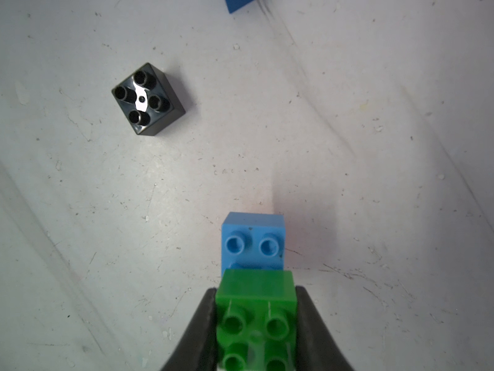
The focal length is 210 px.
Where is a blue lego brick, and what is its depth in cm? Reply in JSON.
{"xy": [254, 233], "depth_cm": 9.8}
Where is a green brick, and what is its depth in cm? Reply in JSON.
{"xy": [256, 295], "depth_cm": 7.6}
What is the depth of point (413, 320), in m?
0.163
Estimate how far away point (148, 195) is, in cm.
16.5
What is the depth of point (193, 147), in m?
0.156
